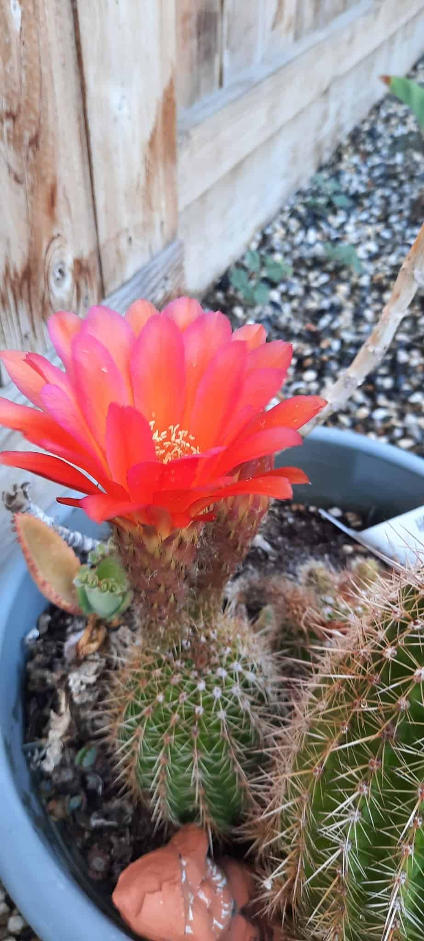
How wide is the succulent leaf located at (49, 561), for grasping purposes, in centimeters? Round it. around 2 centimeters
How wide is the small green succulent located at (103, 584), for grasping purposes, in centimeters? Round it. around 2 centimeters
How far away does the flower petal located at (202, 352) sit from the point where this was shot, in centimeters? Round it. around 29 centimeters
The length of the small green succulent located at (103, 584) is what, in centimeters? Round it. around 3 centimeters
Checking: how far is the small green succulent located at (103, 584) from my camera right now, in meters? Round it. around 0.39 meters
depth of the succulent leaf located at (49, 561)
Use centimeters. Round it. around 40 centimeters
